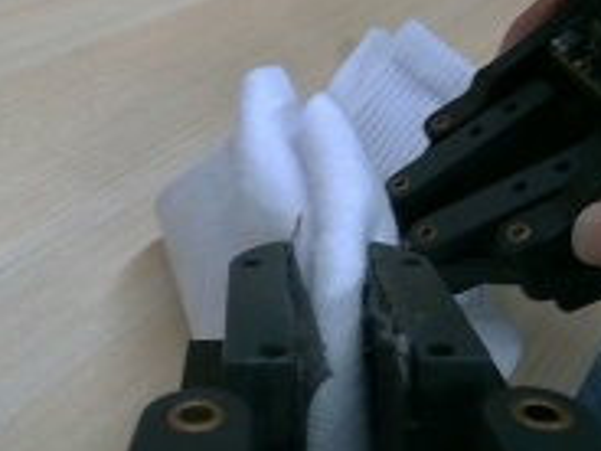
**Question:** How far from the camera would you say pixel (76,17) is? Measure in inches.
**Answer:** I'd say 8.9 inches.

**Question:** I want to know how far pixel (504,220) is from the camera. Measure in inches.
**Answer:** Its depth is about 6.3 inches.

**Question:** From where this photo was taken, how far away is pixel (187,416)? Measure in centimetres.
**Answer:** 6.8 centimetres or so.

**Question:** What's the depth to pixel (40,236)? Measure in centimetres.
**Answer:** It's about 18.1 centimetres away.

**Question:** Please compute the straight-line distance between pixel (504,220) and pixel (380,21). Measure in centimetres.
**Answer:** Looks like 17.4 centimetres.

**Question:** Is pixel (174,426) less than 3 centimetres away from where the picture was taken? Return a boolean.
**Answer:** False

